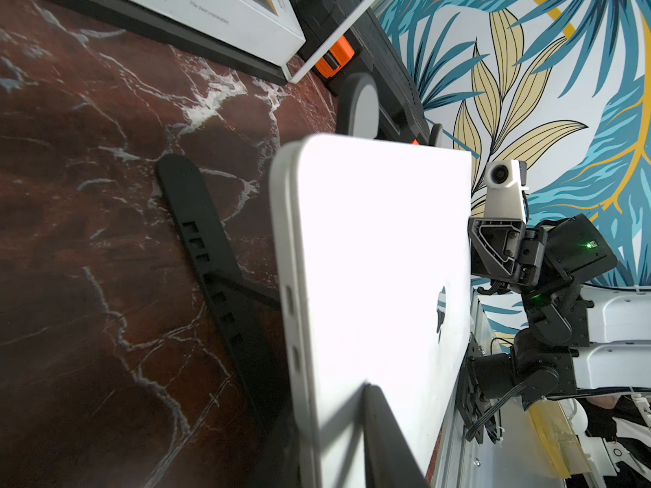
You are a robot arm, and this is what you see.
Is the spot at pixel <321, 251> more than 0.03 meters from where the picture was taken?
Yep.
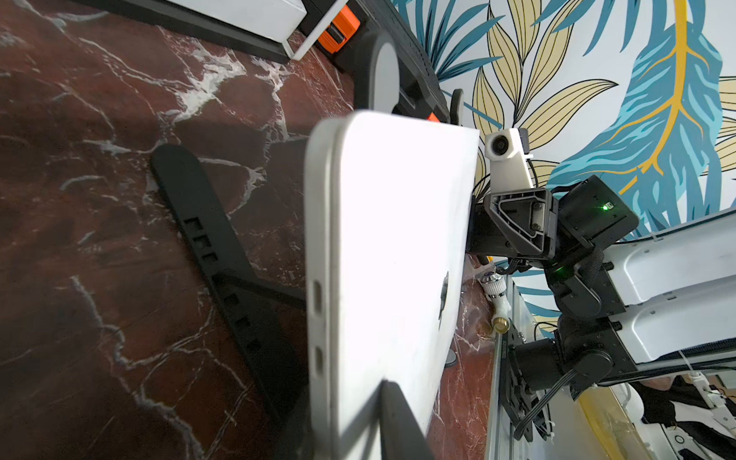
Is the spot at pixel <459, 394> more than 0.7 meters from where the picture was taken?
Nope.
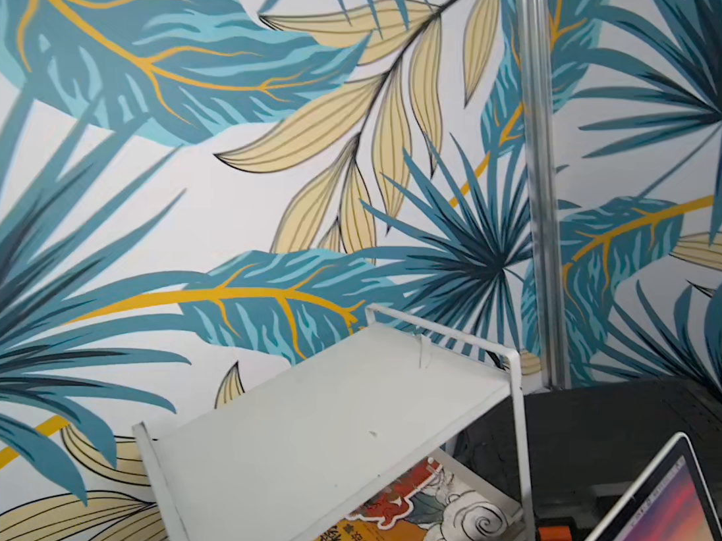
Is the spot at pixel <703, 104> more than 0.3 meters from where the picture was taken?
Yep.
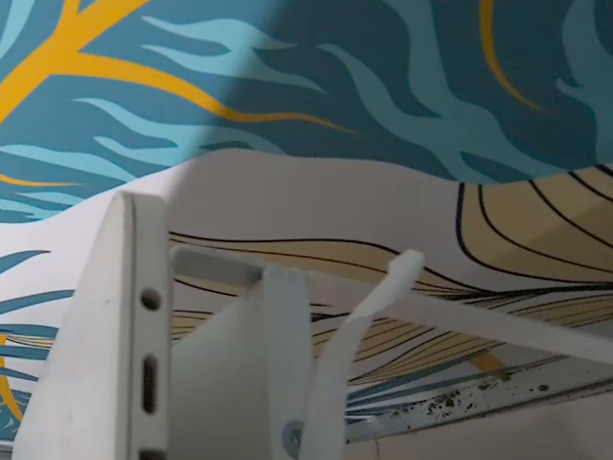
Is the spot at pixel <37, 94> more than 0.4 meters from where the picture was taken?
Nope.
